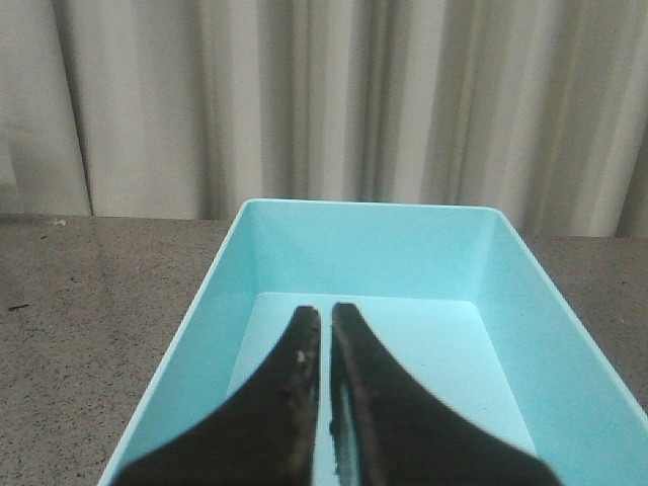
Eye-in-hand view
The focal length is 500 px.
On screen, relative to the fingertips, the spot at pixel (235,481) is lower.
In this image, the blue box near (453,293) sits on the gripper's right.
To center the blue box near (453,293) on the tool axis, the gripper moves 13 cm right and 17 cm down.
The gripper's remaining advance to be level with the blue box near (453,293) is 34 cm.
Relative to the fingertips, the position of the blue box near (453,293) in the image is higher.
